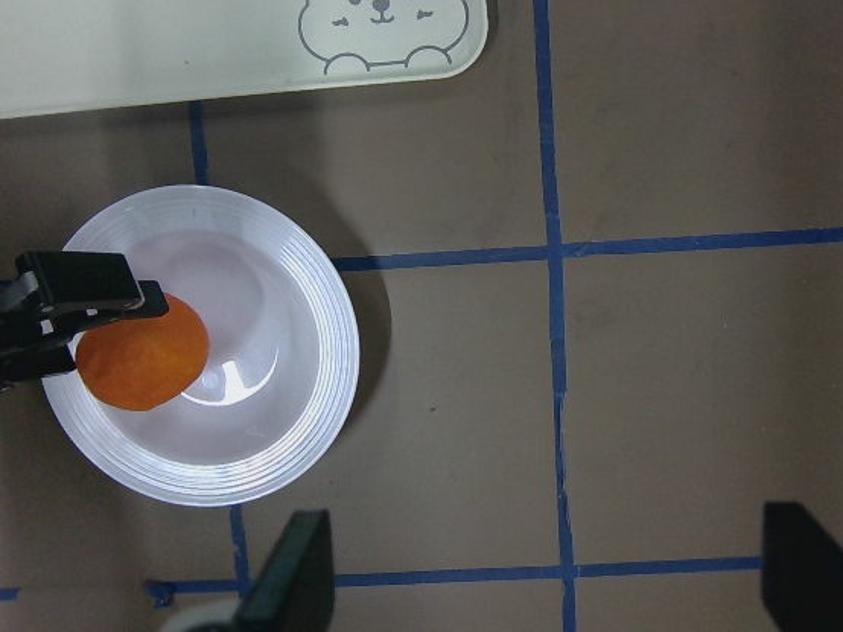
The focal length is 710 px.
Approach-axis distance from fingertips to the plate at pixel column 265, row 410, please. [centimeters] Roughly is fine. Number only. 34
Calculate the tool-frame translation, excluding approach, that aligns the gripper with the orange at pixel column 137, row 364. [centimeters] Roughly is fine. 23 to the left; 3 down
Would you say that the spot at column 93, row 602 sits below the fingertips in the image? yes
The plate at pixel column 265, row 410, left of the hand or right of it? left
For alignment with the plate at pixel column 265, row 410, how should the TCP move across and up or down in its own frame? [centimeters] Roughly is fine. 17 to the left; 8 down
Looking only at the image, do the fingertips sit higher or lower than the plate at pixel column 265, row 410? lower
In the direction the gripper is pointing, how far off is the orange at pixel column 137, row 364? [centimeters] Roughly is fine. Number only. 28
